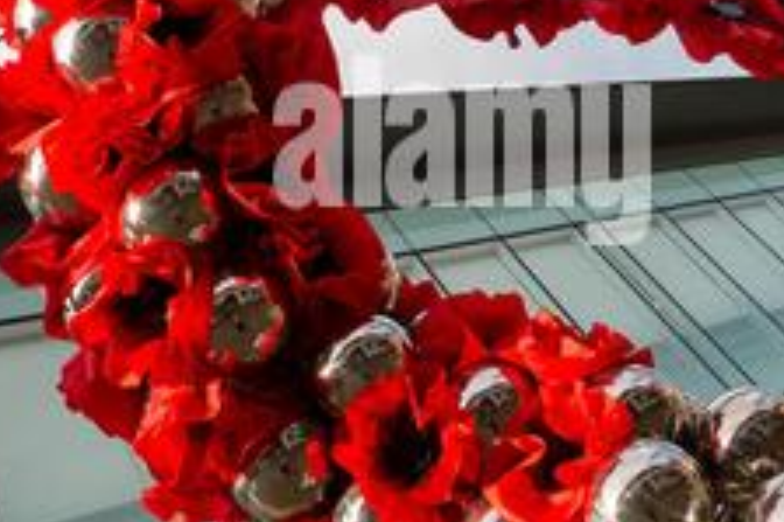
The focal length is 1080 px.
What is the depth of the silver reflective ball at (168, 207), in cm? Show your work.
Endpoints: (120, 216), (218, 216)
Actual span ≈ 24.8 cm
Span in pixels = 218 - 120 = 98 px
Distance = focal length * actual span / span in pixels = 1080 * 24.8 / 98 = 273.3 cm
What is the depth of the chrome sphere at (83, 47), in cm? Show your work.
Endpoints: (51, 48), (118, 48)
Actual span ≈ 17.4 cm
Span in pixels = 118 - 51 = 67 px
Distance = focal length * actual span / span in pixels = 1080 * 17.4 / 67 = 280.5 cm
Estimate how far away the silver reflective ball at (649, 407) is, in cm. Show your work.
Endpoints: (630, 365), (676, 439)
Actual span ≈ 20.7 cm
Span in pixels = sqrt((676 - 630)^2 + (439 - 365)^2) = 87 px
Distance = focal length * actual span / span in pixels = 1080 * 20.7 / 87 = 257.0 cm
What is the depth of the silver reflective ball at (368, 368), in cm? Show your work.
Endpoints: (319, 390), (406, 329)
Actual span ≈ 27.0 cm
Span in pixels = sqrt((406 - 319)^2 + (390 - 329)^2) = 106 px
Distance = focal length * actual span / span in pixels = 1080 * 27.0 / 106 = 275.1 cm
